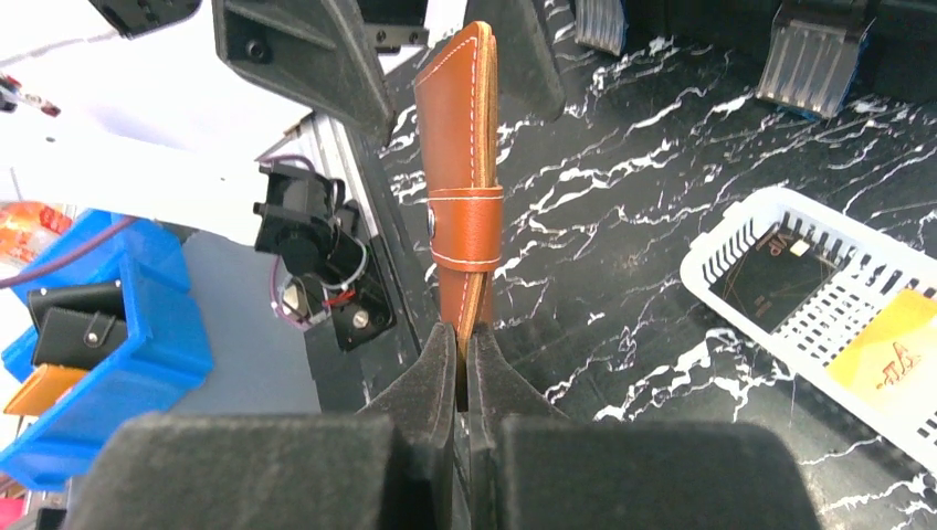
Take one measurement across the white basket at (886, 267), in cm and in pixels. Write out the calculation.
Physical size ≈ 11.0 cm
Edge pixels: (800, 375), (898, 242)
Apparent size = sqrt((898 - 800)^2 + (375 - 242)^2) = 165 px
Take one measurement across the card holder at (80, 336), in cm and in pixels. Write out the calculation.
Physical size ≈ 6.5 cm
Edge pixels: (77, 368), (84, 313)
Apparent size = sqrt((84 - 77)^2 + (368 - 313)^2) = 55 px
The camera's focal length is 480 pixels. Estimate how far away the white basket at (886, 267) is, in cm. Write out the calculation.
Depth = focal length * physical size / apparent size = 480 * 11.0 / 165 = 32.0 cm
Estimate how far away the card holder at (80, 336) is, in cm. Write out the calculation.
Depth = focal length * physical size / apparent size = 480 * 6.5 / 55 = 56.7 cm
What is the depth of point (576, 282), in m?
0.437
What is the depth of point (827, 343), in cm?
33.2
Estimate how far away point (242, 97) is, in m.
0.684
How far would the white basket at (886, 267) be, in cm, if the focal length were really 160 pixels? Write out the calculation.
Depth = focal length * physical size / apparent size = 160 * 11.0 / 165 = 10.7 cm
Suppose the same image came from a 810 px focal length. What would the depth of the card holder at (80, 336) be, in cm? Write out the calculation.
Depth = focal length * physical size / apparent size = 810 * 6.5 / 55 = 95.7 cm
